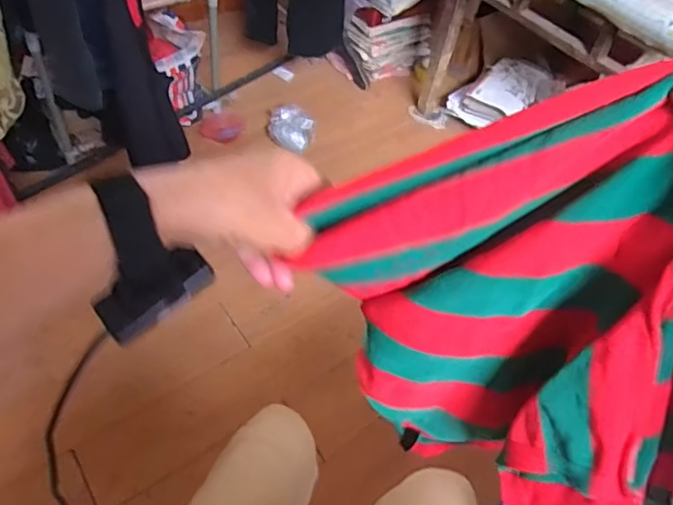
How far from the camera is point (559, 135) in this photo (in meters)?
0.27

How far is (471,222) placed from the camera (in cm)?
30.5

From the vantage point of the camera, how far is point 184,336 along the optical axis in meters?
1.38

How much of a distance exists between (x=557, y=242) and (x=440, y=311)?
0.280ft

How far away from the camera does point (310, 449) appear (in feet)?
2.29

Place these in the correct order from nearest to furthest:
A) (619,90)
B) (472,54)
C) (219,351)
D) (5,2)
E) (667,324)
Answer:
1. (619,90)
2. (667,324)
3. (5,2)
4. (219,351)
5. (472,54)

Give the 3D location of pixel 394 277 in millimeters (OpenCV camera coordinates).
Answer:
(39, 16, 370)

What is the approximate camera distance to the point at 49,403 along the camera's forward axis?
116.7cm

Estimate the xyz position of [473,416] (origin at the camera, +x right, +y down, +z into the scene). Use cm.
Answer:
(9.9, 11.8, 41.0)

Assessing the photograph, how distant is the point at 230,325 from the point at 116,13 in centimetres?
77.4

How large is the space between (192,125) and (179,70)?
0.22 m

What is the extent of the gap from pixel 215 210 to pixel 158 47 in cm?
165.6

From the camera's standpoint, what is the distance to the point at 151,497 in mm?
1078

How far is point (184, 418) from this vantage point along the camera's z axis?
46.64 inches

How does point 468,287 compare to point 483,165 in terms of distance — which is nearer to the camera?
point 483,165

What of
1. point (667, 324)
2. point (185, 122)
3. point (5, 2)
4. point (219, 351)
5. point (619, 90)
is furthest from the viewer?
point (185, 122)

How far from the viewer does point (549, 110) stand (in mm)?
269

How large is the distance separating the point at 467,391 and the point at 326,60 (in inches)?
71.48

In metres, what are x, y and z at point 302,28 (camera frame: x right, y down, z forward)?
(-0.100, -0.660, 1.595)

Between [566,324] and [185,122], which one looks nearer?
[566,324]

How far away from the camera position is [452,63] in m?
2.00

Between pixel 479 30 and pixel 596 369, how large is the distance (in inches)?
72.31

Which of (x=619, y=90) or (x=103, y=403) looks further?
(x=103, y=403)
